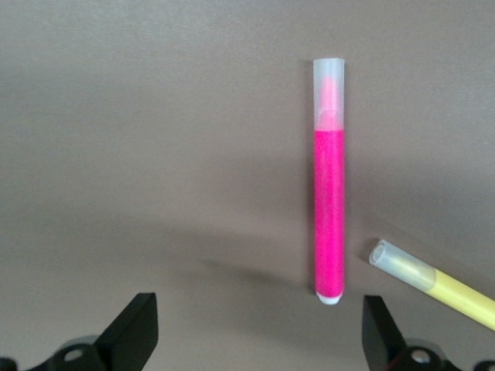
If the image were rotated 180 degrees, which side would the magenta-pink pen @ (328, 68) be on, right or left? Left
If a grasp were aimed at the exact centre of this view, on which side of the yellow pen @ (388, 256) would the gripper close, right or left? Left
